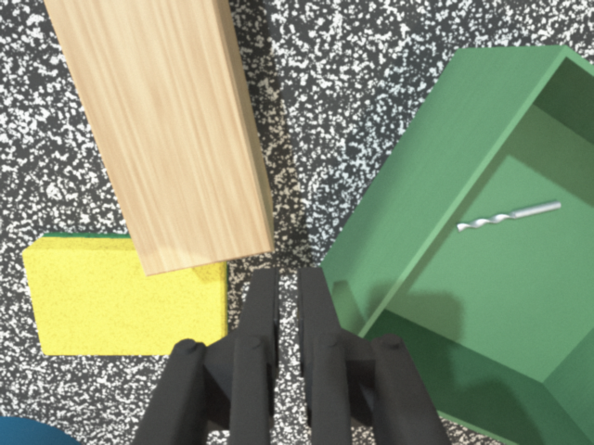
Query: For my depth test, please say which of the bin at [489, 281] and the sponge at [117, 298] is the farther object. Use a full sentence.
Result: Of the bin at [489, 281] and the sponge at [117, 298], the one farther from the camera is the bin.
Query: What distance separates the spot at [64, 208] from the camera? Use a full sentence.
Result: Along the camera's viewing axis, the spot at [64, 208] is 9.0 inches out.
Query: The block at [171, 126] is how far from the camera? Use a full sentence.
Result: The block at [171, 126] sits 5.9 inches from the camera.
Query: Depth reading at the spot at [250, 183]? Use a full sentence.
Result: The estimated depth of the spot at [250, 183] from the camera is 6.3 inches.
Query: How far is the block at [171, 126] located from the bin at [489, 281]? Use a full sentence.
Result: The segment joining the block at [171, 126] and the bin at [489, 281] has a length of 8.1 inches.
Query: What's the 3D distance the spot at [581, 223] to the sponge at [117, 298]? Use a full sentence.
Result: The spot at [581, 223] and the sponge at [117, 298] are 10.4 inches apart.
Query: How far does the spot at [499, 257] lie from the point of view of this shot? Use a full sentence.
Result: The spot at [499, 257] is at a depth of 10.0 inches.
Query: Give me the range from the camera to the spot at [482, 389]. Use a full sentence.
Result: In this image, the depth of the spot at [482, 389] is roughly 9.1 inches.
